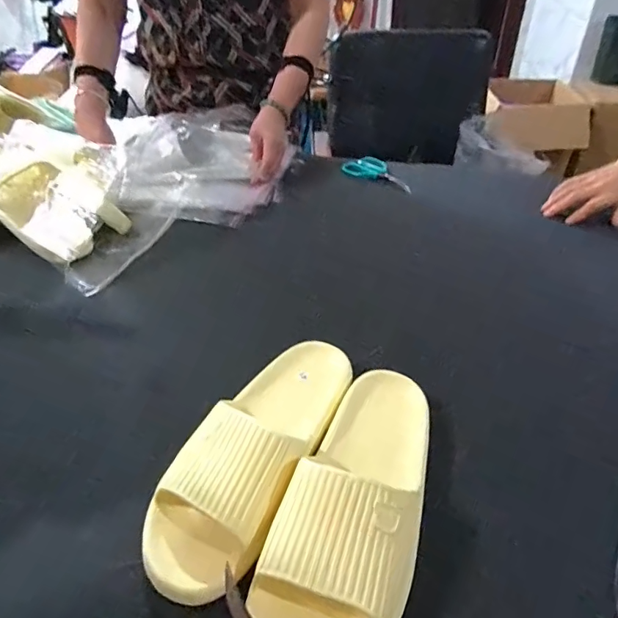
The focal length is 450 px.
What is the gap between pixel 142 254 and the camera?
68.2 centimetres

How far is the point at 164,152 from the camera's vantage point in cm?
80.9

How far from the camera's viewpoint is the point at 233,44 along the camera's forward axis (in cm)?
89.9

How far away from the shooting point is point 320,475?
328mm

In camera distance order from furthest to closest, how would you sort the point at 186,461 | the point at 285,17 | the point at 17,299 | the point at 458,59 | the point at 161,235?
1. the point at 458,59
2. the point at 285,17
3. the point at 161,235
4. the point at 17,299
5. the point at 186,461

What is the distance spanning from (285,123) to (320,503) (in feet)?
2.448

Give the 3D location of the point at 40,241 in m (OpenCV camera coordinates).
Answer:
(-0.383, -0.097, 0.648)

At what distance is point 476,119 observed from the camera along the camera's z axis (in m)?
1.458

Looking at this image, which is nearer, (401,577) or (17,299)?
(401,577)

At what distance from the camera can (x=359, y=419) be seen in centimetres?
42.2

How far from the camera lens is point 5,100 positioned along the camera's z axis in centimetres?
84.8

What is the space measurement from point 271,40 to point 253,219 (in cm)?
42.8

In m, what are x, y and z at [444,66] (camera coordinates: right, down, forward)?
(0.411, -0.736, 1.361)

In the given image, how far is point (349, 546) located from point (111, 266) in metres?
0.540

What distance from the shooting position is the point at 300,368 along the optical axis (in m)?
0.479

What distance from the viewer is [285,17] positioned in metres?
0.913

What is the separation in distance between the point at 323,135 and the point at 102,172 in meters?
0.978

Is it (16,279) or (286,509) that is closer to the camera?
(286,509)

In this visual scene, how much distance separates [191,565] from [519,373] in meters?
0.463

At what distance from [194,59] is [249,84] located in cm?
11.7

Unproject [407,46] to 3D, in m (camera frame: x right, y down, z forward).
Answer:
(0.300, -0.797, 1.363)

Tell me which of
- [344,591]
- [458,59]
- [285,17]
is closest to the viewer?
[344,591]

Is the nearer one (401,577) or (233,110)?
(401,577)
